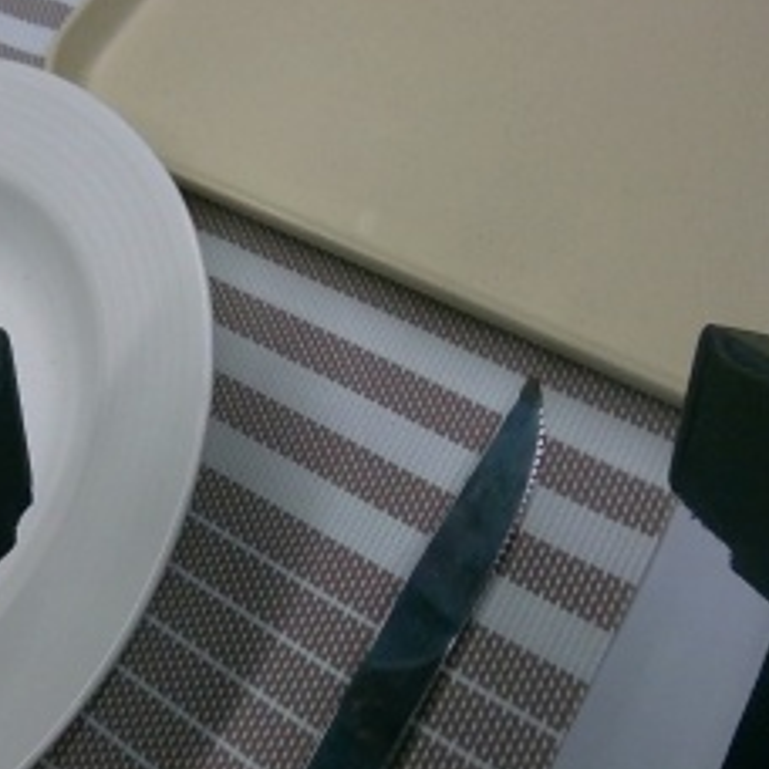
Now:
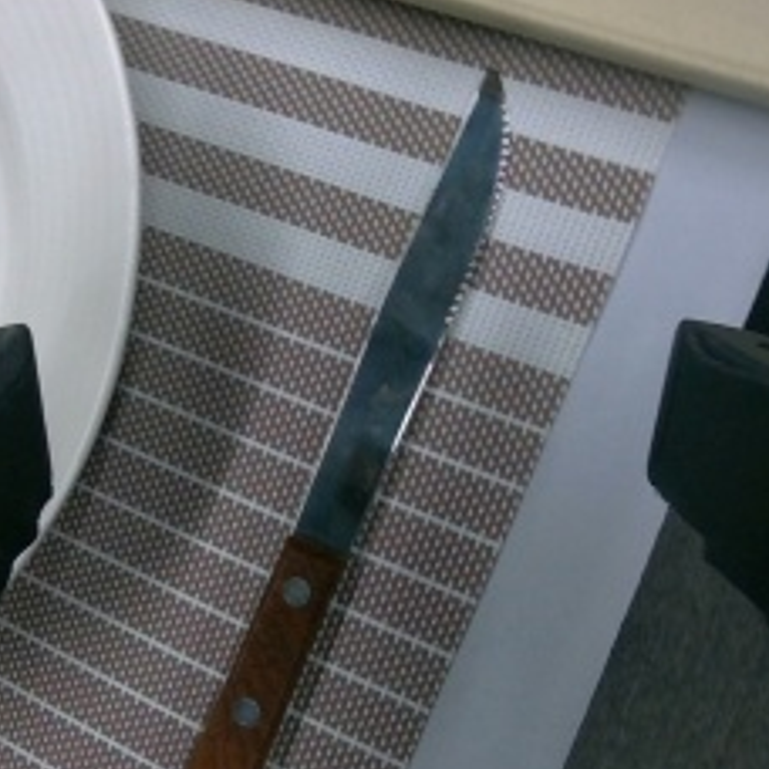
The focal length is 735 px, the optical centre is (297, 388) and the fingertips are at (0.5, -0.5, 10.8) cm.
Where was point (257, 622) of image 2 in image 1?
out of view
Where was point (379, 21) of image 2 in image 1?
[436, 320]
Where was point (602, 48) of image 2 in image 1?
[632, 378]
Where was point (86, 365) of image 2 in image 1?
[124, 585]
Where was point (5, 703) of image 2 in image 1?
out of view
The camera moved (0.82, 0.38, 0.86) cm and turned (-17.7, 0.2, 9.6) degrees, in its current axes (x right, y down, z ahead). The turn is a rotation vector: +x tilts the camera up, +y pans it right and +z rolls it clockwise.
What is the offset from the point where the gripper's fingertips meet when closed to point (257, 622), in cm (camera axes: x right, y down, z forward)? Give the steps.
Same point in image 1: out of view, so can't triangulate
Depth by eye ≈ 15.9 cm
Right of the camera = (x − centre x) × depth / focal length = (257 − 297) × 15.9 / 735 = -0.9 cm
Down from the camera = (y − centre y) × depth / focal length = (622 − 388) × 15.9 / 735 = 5.1 cm
From the fingertips = (right, down, depth) − fingertips = (-0.9, 5.1, 15.9) − (0.5, -0.5, 10.8) = (-1.4, 5.6, 5.1) cm
Between the fingers? no
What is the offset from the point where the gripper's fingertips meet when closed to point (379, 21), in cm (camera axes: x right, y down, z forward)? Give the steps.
Same point in image 1: (436, 320)
Lens distortion: small
Corrected for the turn = (436, 320) rotated by (17.7, -0.2, -9.6) degrees = (411, 52)
Disparity in x = 411 − 379 = 32 px
Pixels from centre = 411 − 297 = 114 px
Depth = (focal length × move right − pixels from centre × move ahead) / disparity = (735 × 0.82 − 114 × 0.86) / 32 = (602.7 − 98.04) / 32 = 504.66 / 32 = 15.8 cm
Right of the camera = (x − centre x) × depth / focal length = (379 − 297) × 15.8 / 735 = 1.8 cm
Down from the camera = (y − centre y) × depth / focal length = (21 − 388) × 15.8 / 735 = -7.9 cm
From the fingertips = (right, down, depth) − fingertips = (1.8, -7.9, 15.8) − (0.5, -0.5, 10.8) = (1.3, -7.4, 5.0) cm
Between the fingers? no
